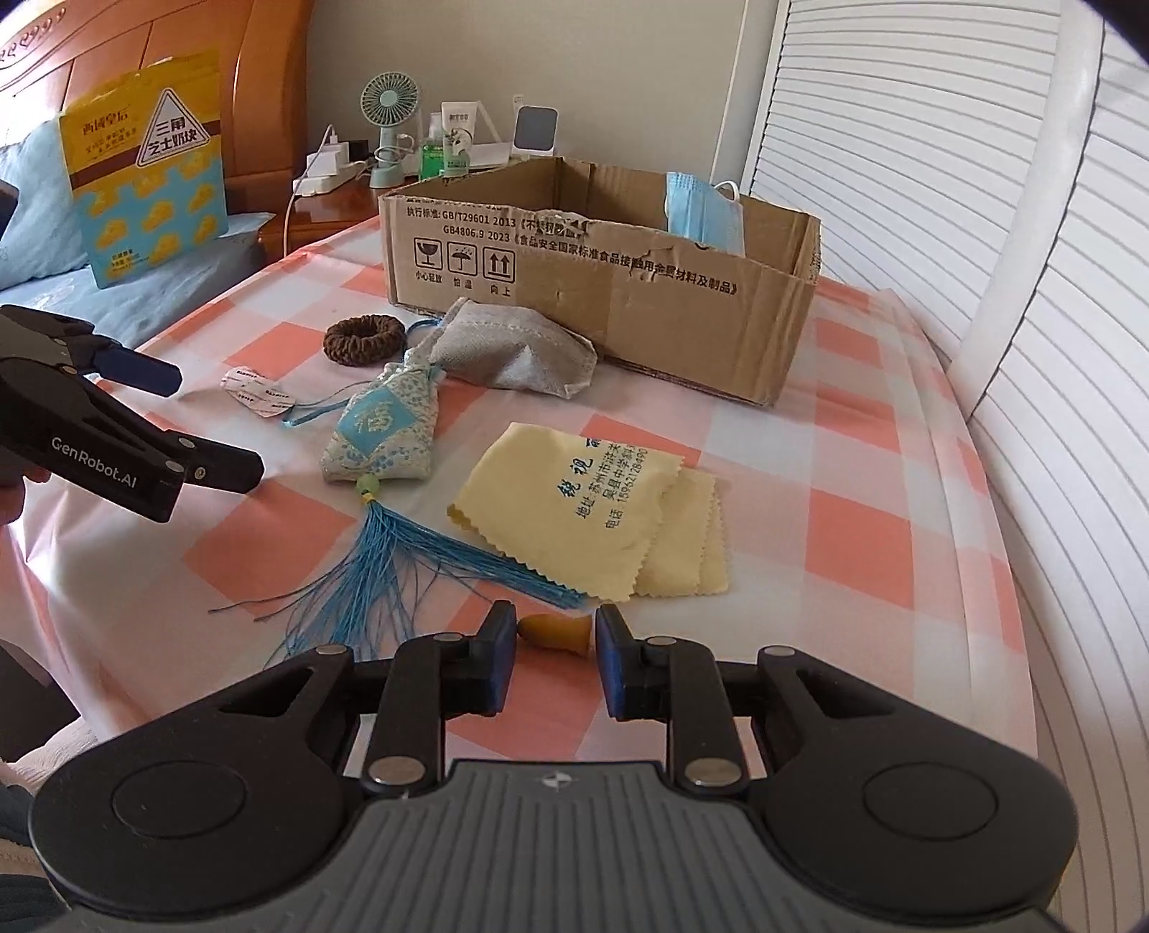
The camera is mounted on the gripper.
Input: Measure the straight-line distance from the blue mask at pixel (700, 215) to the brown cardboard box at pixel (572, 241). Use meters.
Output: 0.106 meters
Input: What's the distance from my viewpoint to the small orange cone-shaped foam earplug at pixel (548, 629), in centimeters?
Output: 16.2 centimeters
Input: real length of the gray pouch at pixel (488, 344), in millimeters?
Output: 91 millimeters
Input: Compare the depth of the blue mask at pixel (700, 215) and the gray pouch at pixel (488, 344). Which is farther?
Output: The blue mask
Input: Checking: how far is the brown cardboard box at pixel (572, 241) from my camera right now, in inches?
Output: 10.0 inches
